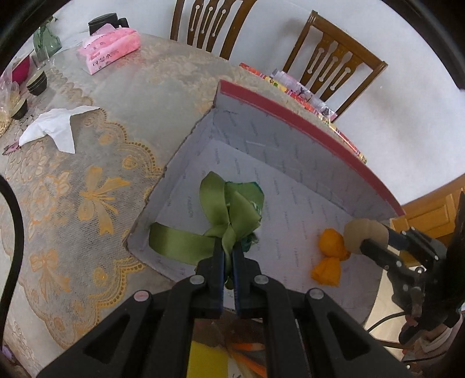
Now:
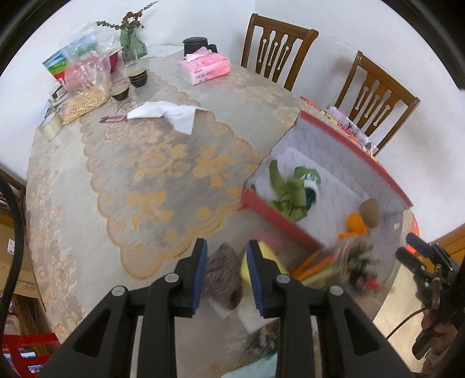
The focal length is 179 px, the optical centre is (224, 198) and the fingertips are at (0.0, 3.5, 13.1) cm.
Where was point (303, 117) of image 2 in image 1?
[226, 91]
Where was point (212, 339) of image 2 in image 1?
out of view
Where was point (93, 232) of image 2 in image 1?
[20, 302]
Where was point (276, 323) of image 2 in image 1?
out of view
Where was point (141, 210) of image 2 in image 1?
[43, 275]
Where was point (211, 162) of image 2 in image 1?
[97, 193]
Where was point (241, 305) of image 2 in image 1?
out of view
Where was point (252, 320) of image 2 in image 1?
out of view
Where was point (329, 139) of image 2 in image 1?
[276, 121]
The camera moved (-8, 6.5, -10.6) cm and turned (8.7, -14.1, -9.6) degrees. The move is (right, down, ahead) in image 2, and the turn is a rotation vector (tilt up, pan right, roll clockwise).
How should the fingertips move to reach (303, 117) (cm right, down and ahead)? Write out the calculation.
Same point in image 1: (226, 91)
Lens distortion: too large to triangulate
Depth by eye ~ 25.7 cm
Right of the camera ~ 13.3 cm
Down from the camera ~ -13.7 cm
From the fingertips = (right, down, depth) - fingertips = (13.3, -13.7, 25.7) - (0.0, 3.5, 13.1) = (13.3, -17.2, 12.6) cm
Would closing now pinch that exact spot? no
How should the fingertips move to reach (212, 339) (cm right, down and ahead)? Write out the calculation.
Same point in image 1: out of view, so can't triangulate
Depth by eye ~ 18.6 cm
Right of the camera ~ -1.7 cm
Down from the camera ~ 19.1 cm
From the fingertips = (right, down, depth) - fingertips = (-1.7, 19.1, 18.6) - (0.0, 3.5, 13.1) = (-1.7, 15.6, 5.5) cm
Would closing now pinch that exact spot? no
